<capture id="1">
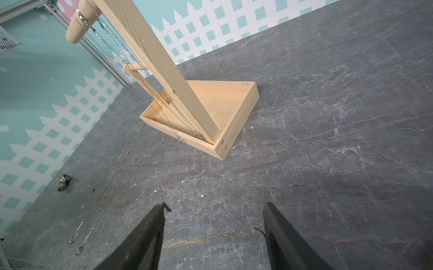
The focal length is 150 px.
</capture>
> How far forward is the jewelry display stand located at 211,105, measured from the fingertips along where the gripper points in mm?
302
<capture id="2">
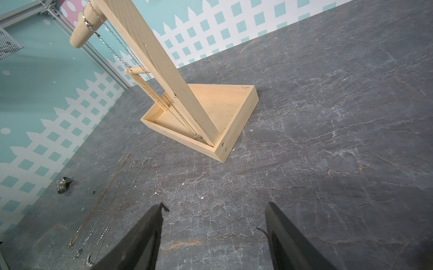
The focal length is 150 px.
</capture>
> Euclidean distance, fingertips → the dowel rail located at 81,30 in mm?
266
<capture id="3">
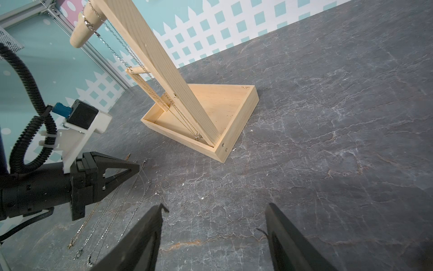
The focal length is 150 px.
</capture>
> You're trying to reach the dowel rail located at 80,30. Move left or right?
left
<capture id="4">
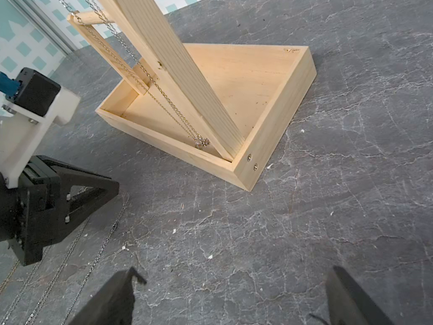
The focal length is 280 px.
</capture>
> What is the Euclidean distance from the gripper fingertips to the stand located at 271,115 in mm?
192
